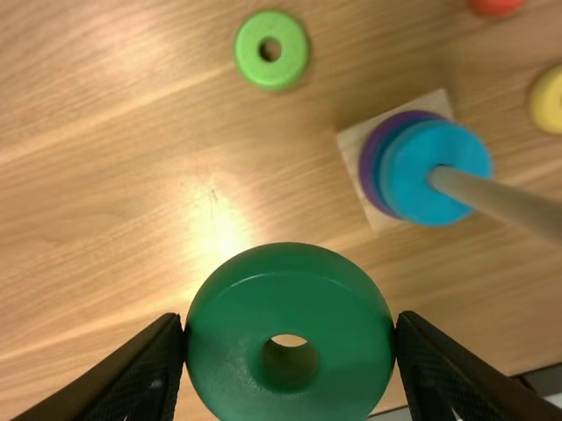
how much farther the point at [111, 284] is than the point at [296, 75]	6.0 cm
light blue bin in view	N
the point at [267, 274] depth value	8.9 cm
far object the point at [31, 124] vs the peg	the point at [31, 124]
